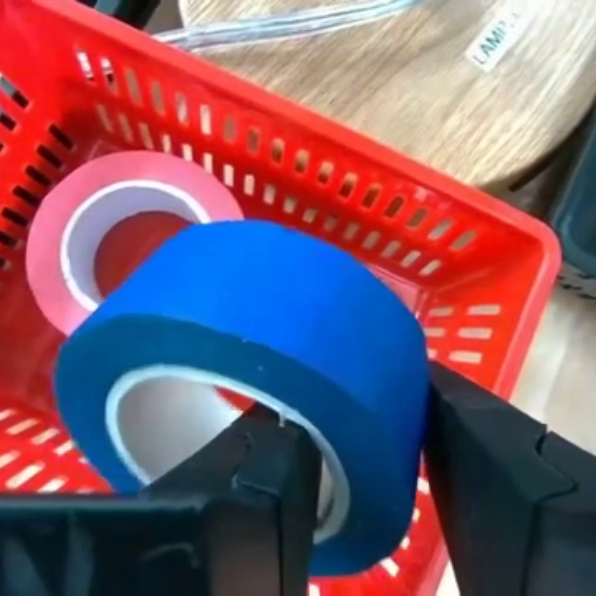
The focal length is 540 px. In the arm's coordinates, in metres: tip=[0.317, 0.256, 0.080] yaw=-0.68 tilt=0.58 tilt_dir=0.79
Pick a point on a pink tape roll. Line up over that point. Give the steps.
Pink tape roll: pixel (141, 184)
Where the gripper would land: (376, 396)
Error right in the image ≈ -0.062 m
Error up in the image ≈ 0.062 m
Image right, in the arm's axes = (cos(yaw), sin(yaw)) = (cos(-0.68), sin(-0.68)) = (0.778, -0.629)
Image up, in the arm's axes = (-sin(yaw), cos(yaw)) = (0.629, 0.778)
Move = error right * image right + error up * image up = -0.062 * (0.778, -0.629) + 0.062 * (0.629, 0.778) = (-0.009, 0.087) m
New position = tip + move = (0.317, 0.256) + (-0.009, 0.087) = (0.308, 0.343) m
Distance to move = sqrt((-0.009)^2 + 0.087^2) = 0.087 m
Lined up already (within 0.02 m)? 0.087 >= 0.02, so no
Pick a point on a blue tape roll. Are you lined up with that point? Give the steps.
Blue tape roll: pixel (250, 312)
Where the gripper would land: (376, 396)
Error right in the image ≈ -0.022 m
Error up in the image ≈ 0.010 m
Image right, in the arm's axes = (cos(yaw), sin(yaw)) = (cos(-0.68), sin(-0.68)) = (0.778, -0.629)
Image up, in the arm's axes = (-sin(yaw), cos(yaw)) = (0.629, 0.778)
Move = error right * image right + error up * image up = -0.022 * (0.778, -0.629) + 0.010 * (0.629, 0.778) = (-0.011, 0.022) m
New position = tip + move = (0.317, 0.256) + (-0.011, 0.022) = (0.306, 0.278) m
Distance to move = sqrt((-0.011)^2 + 0.022^2) = 0.025 m
Lined up (within 0.02 m)? 0.025 >= 0.02, so no
